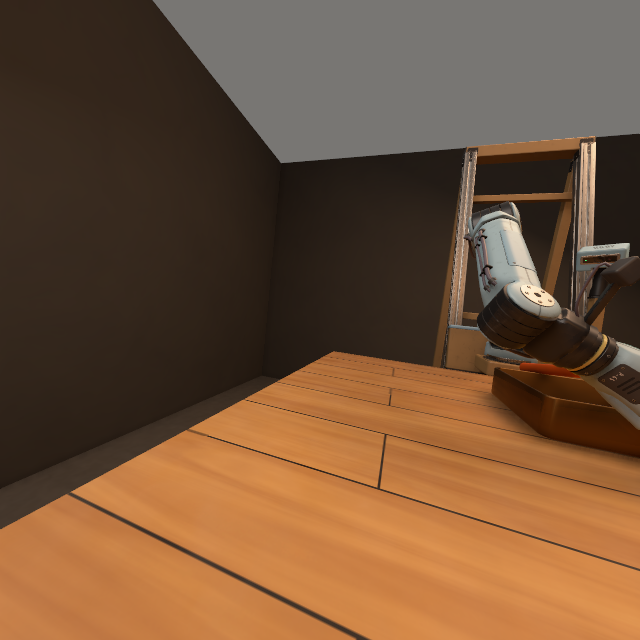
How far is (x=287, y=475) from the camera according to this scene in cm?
23.3

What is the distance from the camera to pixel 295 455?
26.5 centimetres

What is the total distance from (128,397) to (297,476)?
1.841m

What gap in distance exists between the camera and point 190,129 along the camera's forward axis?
1800 millimetres

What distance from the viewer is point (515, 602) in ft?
0.477

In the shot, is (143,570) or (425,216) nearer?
(143,570)

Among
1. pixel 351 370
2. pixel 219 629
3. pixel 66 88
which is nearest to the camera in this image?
pixel 219 629

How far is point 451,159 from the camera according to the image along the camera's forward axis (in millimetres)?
2476

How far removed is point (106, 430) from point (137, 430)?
196mm

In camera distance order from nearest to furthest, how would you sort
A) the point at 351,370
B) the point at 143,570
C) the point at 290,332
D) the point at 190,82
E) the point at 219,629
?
1. the point at 219,629
2. the point at 143,570
3. the point at 351,370
4. the point at 190,82
5. the point at 290,332

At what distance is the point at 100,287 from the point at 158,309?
372 mm

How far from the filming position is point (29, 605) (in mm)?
122

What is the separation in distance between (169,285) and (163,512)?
190.1 centimetres

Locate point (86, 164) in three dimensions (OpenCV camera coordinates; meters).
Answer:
(-1.165, -0.776, 1.260)

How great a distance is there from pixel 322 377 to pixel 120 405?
162.7 centimetres

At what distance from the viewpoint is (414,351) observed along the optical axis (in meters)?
2.612

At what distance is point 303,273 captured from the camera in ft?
9.751

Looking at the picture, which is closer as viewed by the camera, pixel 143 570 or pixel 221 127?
pixel 143 570

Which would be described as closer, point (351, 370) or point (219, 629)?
point (219, 629)

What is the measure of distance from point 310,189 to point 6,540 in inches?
127.07

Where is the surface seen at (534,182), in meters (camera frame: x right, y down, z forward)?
(1.933, -1.239, 2.275)

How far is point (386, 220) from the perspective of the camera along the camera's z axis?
2.674 meters

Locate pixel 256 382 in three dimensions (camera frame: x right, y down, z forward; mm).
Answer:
(-725, 714, 2883)
